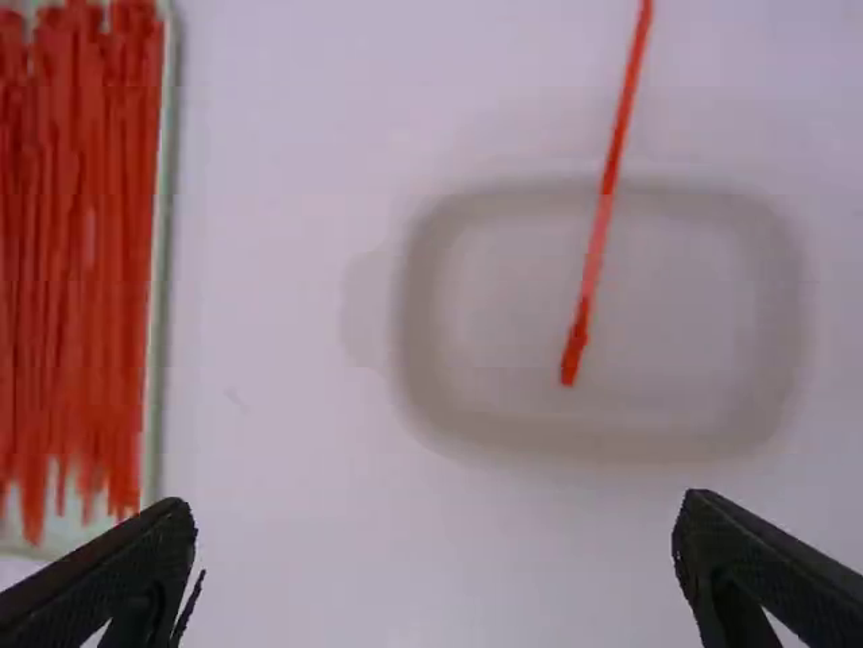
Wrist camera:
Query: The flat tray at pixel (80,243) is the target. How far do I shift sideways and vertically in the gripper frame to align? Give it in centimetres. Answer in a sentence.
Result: To center the flat tray at pixel (80,243) on the tool axis, the gripper moves 23.0 centimetres to the left and 2.5 centimetres down.
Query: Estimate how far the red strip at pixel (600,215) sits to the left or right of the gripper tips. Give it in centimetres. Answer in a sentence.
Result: The side offset from the fingertips to the red strip at pixel (600,215) works out to 8.5 centimetres to the right.
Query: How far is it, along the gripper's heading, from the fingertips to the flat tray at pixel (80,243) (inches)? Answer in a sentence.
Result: Depth-wise, along the approach, the flat tray at pixel (80,243) lies in front of the fingers by 10.1 inches.
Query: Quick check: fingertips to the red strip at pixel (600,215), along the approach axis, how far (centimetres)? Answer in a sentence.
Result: Along the tool axis, the red strip at pixel (600,215) sits beyond the tool tip by 20.2 centimetres.
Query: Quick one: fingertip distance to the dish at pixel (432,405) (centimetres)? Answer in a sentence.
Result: Measured from the fingertips, the dish at pixel (432,405) is 18.1 centimetres away.
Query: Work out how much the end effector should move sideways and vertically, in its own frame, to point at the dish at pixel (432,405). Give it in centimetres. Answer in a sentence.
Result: In the gripper frame, pointing the fingers straight at the dish at pixel (432,405) calls for a shift of 0.2 centimetres to the left and 8.3 centimetres down.
